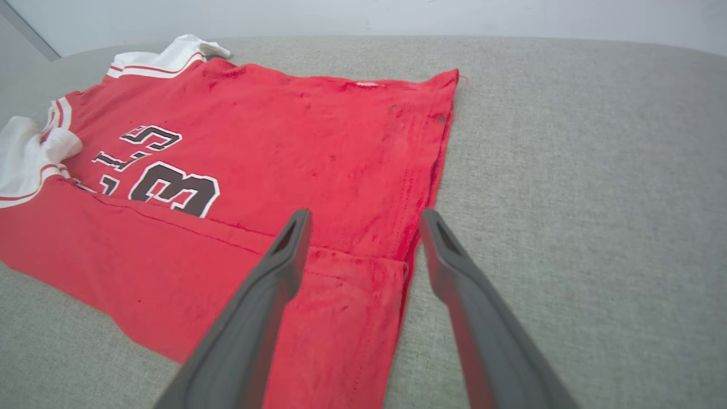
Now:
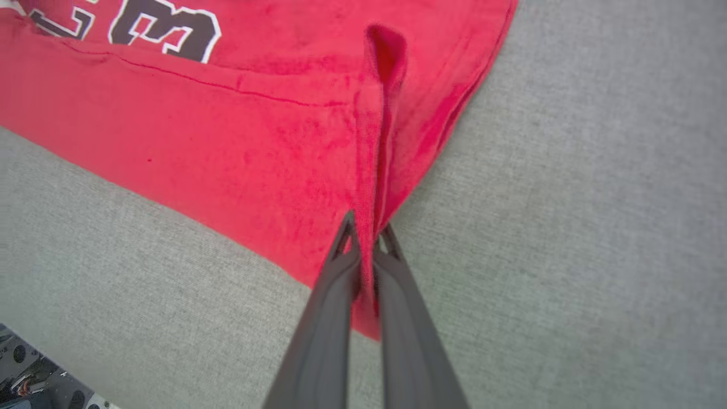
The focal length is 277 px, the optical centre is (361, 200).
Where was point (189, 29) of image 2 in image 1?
[195, 191]
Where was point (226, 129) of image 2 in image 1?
[218, 269]
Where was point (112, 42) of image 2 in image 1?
[131, 199]
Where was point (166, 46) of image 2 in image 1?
[174, 205]
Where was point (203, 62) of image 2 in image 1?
[202, 217]
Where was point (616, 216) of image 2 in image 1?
[570, 313]
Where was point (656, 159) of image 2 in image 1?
[590, 256]
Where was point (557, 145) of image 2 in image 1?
[501, 255]
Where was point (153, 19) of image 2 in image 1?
[167, 183]
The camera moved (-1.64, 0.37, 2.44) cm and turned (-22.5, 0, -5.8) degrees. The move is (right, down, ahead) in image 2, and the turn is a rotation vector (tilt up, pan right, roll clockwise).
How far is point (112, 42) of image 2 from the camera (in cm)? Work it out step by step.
In image 1: (131, 199)
Lens distortion: too large to triangulate
Depth by eye ~ 16.5 cm
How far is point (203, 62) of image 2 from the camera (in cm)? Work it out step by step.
In image 1: (202, 217)
Lens distortion: small
Corrected for the turn = (202, 217) rotated by (22.5, 0, 5.8) degrees = (196, 87)
Parallax in y = 87 - 62 = 25 px
Pixels from centre = 87 - 200 = -113 px
Depth = (focal length * move down - pixels from centre * move ahead) / parallax = (277 * 0.37 - (-113) * 2.44) / 25 = (102.49 - (-275.72)) / 25 = 378.21 / 25 = 15.1 cm
